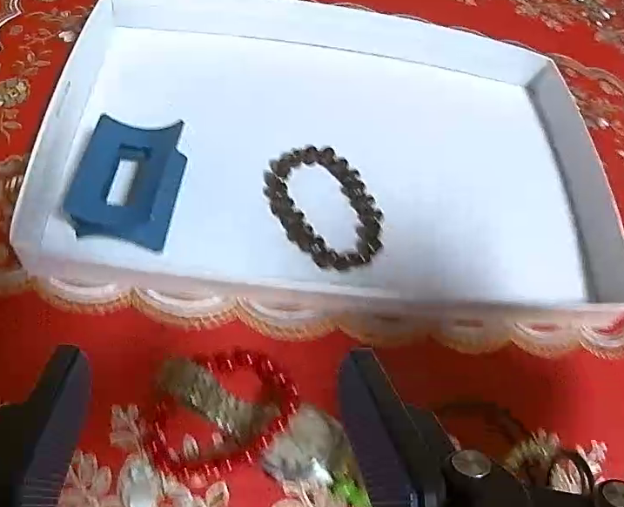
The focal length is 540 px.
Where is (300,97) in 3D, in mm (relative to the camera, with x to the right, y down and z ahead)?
(-5, -99, 333)

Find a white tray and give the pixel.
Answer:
[579, 150]

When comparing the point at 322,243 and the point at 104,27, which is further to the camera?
the point at 104,27

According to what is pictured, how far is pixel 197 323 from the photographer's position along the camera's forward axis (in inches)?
9.82

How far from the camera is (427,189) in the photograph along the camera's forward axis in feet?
1.039

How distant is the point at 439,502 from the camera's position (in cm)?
7.6

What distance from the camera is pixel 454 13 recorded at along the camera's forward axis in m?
0.434

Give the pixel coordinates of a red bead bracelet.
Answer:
(227,423)

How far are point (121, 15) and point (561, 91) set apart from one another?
32.5 centimetres

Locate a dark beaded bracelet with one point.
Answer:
(324, 206)

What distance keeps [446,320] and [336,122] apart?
0.452 feet

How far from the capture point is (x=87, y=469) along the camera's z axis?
0.204m

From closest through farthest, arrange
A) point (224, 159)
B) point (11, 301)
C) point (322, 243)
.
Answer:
point (11, 301) < point (322, 243) < point (224, 159)

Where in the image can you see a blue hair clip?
(124, 187)

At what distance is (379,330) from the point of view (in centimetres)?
26.8

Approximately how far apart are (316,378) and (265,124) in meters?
0.155

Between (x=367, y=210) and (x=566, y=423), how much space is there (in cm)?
16.4

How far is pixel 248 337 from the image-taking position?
0.251m

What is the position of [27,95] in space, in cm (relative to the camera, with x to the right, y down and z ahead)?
(-17.9, -10.2, 29.7)

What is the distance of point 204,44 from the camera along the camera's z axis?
34.3cm

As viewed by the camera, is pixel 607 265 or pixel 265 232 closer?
pixel 265 232
